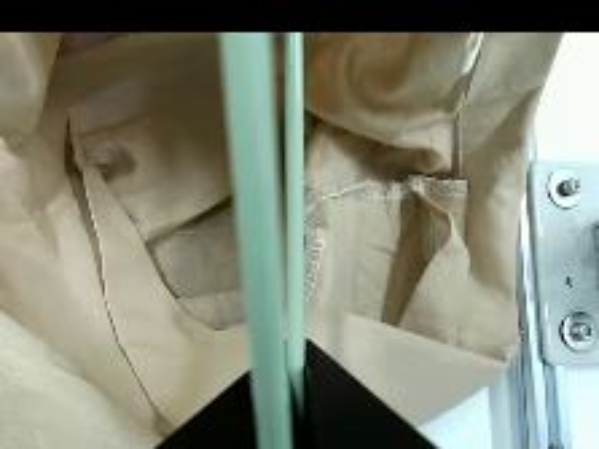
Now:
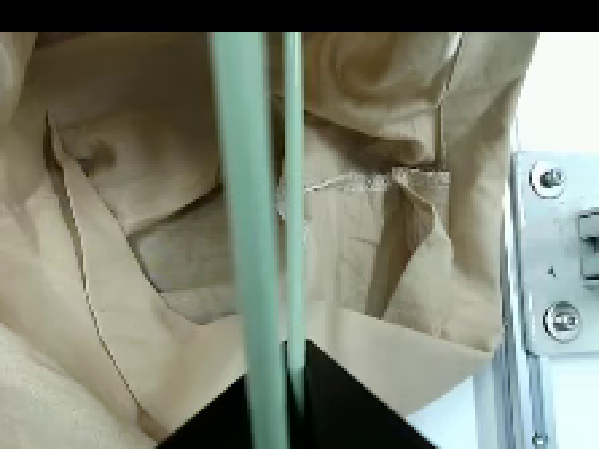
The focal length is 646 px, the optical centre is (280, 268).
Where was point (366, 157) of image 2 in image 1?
[383, 165]
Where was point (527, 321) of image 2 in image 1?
[543, 330]
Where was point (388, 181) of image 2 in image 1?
[404, 189]
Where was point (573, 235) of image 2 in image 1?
[590, 245]
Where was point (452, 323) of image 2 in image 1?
[468, 332]
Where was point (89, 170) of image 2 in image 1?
[109, 176]
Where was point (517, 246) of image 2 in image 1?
[533, 255]
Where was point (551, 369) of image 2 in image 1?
[568, 379]
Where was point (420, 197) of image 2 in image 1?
[436, 205]
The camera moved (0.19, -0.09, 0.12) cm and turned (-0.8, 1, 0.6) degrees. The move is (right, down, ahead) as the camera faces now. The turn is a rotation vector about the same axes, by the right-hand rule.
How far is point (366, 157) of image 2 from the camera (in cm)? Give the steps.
Same point in image 1: (383, 165)
Lens distortion: small
Without the rotation = (383, 165) rotated by (0.8, -1, -0.6) degrees = (371, 155)
Parallax in x = 371 - 366 = 5 px, too small to triangulate
Depth ≈ 26.6 cm
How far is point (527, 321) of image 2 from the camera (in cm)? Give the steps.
Same point in image 1: (543, 330)
Lens distortion: small
Without the rotation = (543, 330) rotated by (0.8, -1, -0.6) degrees = (530, 318)
Parallax in x = 530 - 527 = 3 px, too small to triangulate
Depth ≈ 29.6 cm
